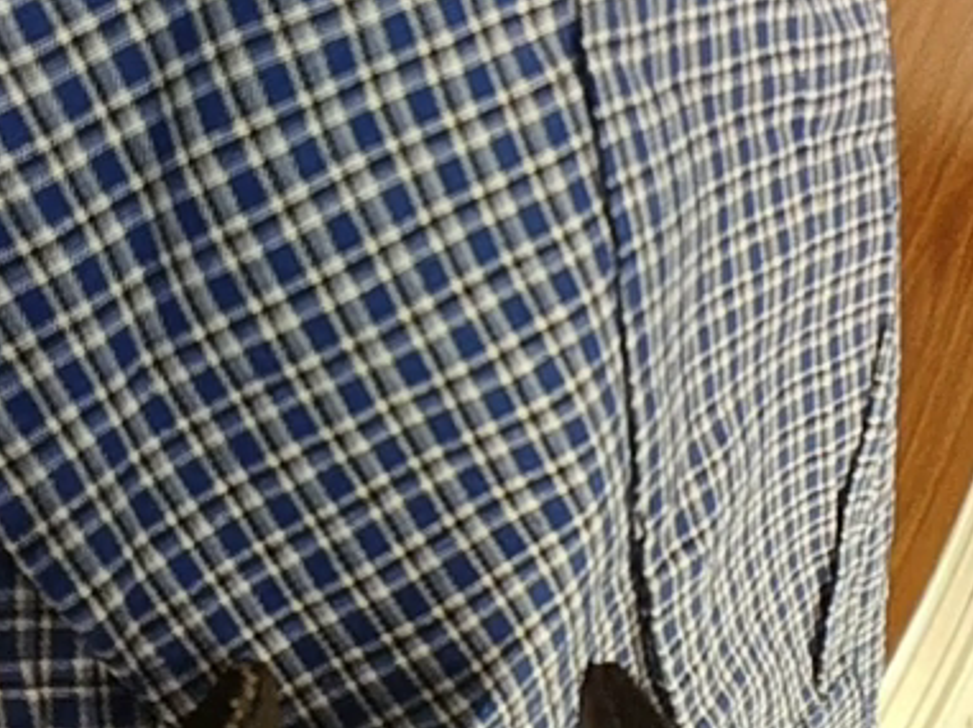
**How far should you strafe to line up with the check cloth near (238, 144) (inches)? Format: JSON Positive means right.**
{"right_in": -0.8}

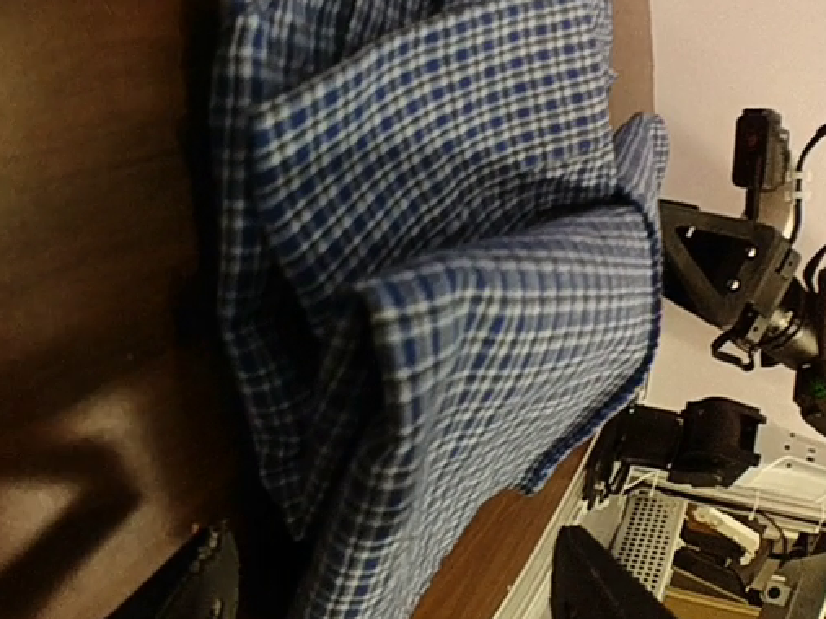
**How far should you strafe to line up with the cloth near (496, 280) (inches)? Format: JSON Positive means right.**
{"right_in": 0.8}

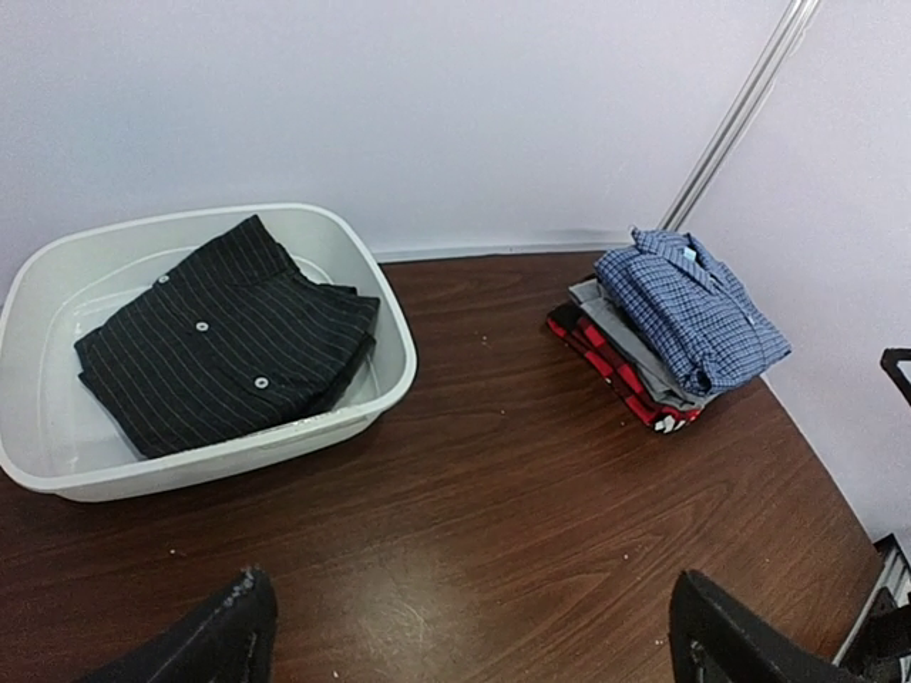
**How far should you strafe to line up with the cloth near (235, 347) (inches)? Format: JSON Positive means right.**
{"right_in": -8.4}

